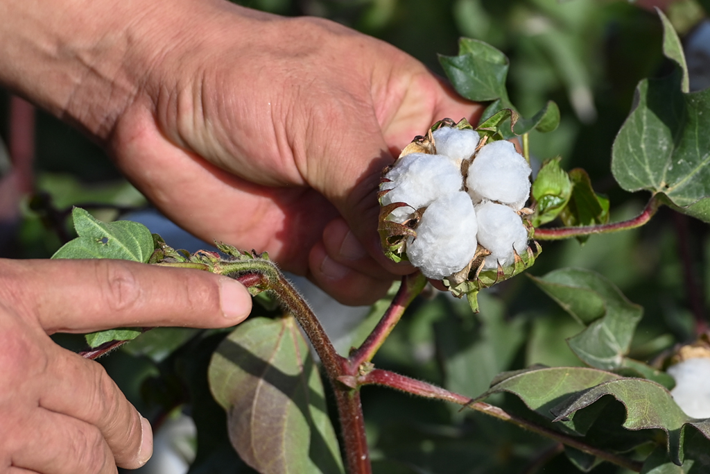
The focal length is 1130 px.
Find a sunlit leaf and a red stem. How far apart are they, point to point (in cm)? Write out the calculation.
Sunlit leaf: pixel (107, 239), depth ≈ 36.1 cm
Red stem: pixel (601, 227), depth ≈ 41.3 cm
Gap across the image ≈ 17.0 cm
Depth gap = 41.3 − 36.1 = 5.2 cm
Straight-line distance = √(gap across the image² + depth gap²) = √(17.0² + 5.2²) = 17.8 cm
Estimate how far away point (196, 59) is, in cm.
45.0
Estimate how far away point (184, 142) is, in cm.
48.1
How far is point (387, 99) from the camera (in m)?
0.466
